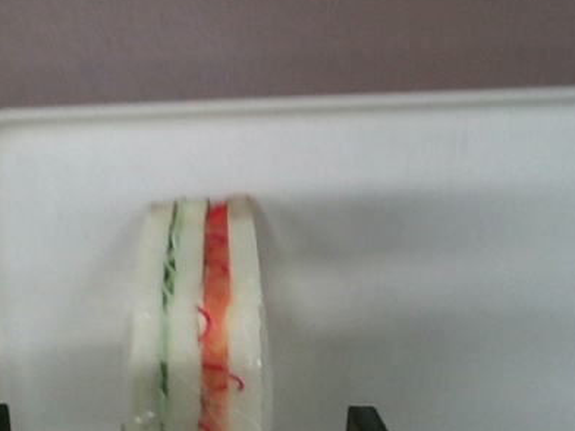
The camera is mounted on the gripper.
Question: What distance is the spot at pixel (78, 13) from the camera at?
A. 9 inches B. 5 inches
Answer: A

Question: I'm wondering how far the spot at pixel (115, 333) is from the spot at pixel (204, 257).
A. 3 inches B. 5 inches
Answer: A

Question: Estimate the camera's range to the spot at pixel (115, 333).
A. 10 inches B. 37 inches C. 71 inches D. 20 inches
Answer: A

